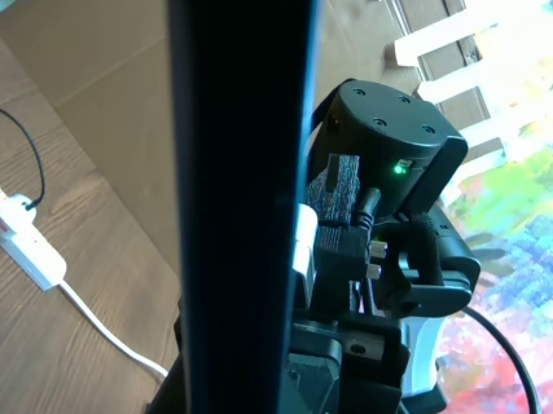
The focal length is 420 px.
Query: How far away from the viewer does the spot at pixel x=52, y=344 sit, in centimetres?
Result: 59.5 centimetres
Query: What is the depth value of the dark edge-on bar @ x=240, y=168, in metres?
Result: 0.048 metres
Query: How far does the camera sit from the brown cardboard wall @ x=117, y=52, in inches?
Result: 34.5 inches
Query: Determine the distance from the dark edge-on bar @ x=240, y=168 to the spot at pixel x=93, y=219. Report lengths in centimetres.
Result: 88.5 centimetres
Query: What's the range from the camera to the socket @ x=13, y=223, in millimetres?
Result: 562 millimetres
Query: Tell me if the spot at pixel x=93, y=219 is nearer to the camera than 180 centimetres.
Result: yes
